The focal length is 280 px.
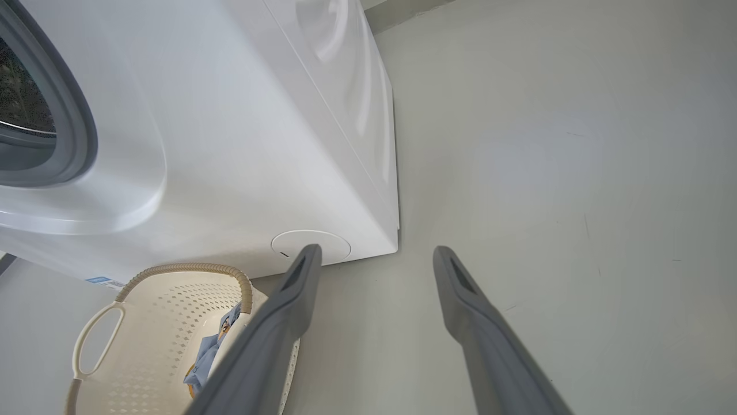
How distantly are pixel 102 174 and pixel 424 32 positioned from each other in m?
0.74

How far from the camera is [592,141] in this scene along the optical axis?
39.0 centimetres

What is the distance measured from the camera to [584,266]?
1.037 ft

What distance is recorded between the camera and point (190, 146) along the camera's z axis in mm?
230

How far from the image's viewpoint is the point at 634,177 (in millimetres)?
343

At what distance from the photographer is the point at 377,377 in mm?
343

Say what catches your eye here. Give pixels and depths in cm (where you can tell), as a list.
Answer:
- basket [155,300]: 44.7 cm
- round cover [334,245]: 38.3 cm
- grey rubber ring [80,126]
- blue label [103,282]: 49.3 cm
- clothes [208,354]

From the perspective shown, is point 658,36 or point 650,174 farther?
point 658,36

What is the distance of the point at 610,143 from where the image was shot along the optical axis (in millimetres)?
377

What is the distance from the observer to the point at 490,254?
36.6 centimetres

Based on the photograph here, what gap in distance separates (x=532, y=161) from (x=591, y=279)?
0.18m

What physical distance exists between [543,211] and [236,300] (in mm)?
469

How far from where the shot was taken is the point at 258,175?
26.2 cm

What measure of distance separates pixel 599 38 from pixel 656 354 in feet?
1.68

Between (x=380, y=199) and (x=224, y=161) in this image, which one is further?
(x=380, y=199)

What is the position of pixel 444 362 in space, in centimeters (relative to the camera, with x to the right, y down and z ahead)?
(8.7, 18.0, 32.2)

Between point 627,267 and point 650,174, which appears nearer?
point 627,267

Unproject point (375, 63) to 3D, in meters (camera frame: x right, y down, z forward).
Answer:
(0.011, -0.258, 0.508)
